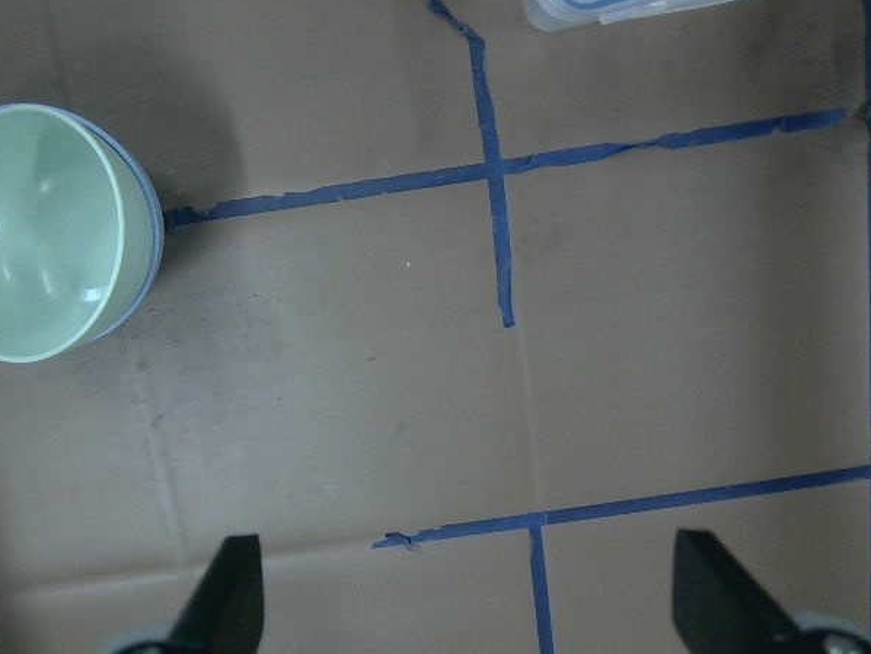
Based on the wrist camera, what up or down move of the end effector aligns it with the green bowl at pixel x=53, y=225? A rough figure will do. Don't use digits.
Eight centimetres up.
